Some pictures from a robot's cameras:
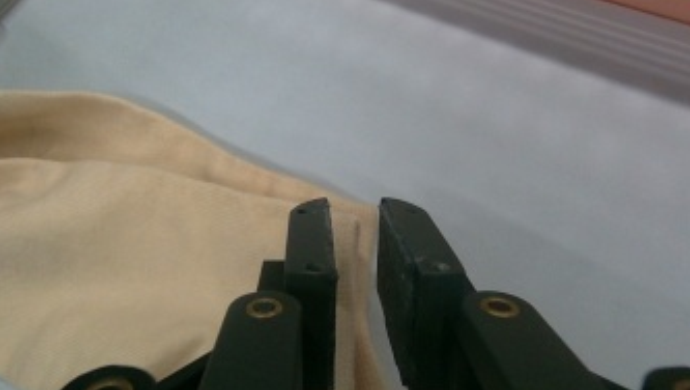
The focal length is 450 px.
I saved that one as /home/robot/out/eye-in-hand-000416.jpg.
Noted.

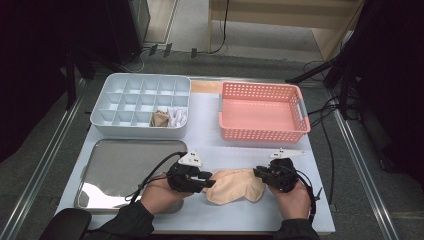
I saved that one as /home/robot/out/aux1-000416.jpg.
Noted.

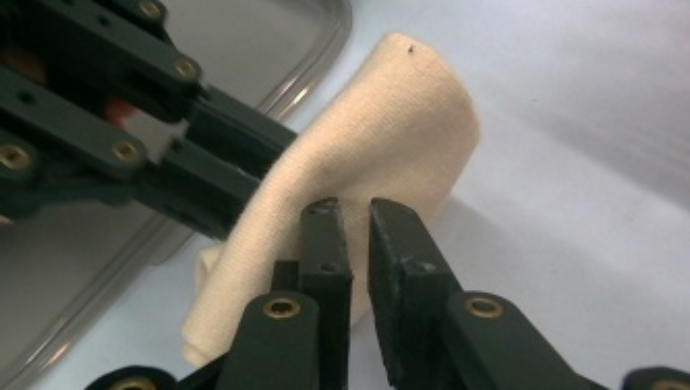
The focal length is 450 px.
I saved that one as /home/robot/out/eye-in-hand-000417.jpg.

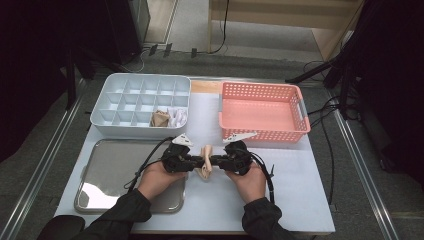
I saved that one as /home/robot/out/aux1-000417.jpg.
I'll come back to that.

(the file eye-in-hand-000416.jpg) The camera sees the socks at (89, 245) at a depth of 12.8 cm.
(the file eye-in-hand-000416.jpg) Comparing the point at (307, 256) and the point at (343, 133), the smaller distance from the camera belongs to the point at (307, 256).
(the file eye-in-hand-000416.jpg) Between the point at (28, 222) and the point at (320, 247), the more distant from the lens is the point at (28, 222).
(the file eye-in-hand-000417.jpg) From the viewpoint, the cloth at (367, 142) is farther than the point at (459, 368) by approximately 2.8 cm.
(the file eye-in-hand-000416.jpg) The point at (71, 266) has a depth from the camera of 12.7 cm.
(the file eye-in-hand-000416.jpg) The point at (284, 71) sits 17.2 cm from the camera.
